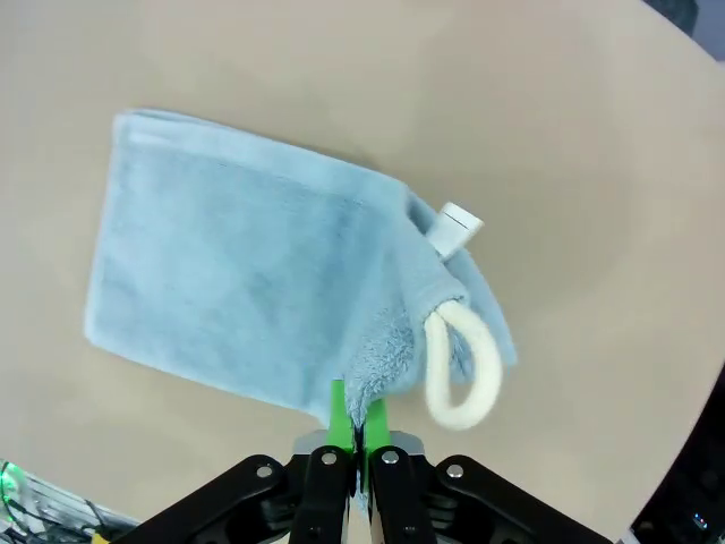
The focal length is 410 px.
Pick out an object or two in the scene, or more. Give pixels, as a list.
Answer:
- small white label (459, 224)

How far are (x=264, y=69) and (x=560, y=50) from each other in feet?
0.676

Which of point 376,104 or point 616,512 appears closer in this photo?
point 376,104

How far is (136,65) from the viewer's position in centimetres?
21.9

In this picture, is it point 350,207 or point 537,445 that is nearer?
point 350,207

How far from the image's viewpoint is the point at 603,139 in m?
0.257

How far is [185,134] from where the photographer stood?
0.236 m

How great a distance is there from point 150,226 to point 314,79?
145mm

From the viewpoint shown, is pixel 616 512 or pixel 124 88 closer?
pixel 124 88

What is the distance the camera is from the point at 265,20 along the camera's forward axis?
0.724ft

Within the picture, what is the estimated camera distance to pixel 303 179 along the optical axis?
0.822ft

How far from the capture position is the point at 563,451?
0.333 meters

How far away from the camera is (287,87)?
0.770 feet

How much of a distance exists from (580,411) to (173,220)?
14.36 inches

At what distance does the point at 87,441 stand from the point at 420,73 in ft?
1.332

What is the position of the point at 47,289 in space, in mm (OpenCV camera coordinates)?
(-250, 6, 255)

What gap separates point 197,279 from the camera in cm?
26.2

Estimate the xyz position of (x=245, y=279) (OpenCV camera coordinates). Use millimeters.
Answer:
(-79, -1, 265)
